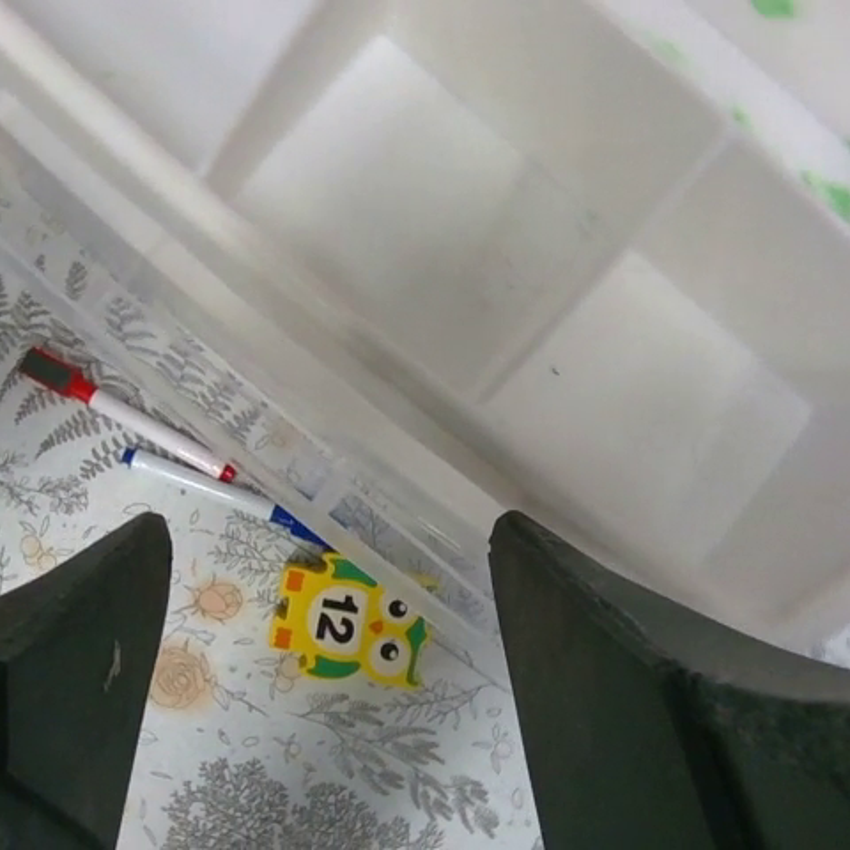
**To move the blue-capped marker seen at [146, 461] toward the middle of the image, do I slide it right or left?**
right

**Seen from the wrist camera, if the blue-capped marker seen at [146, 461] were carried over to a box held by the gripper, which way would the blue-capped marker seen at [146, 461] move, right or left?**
right

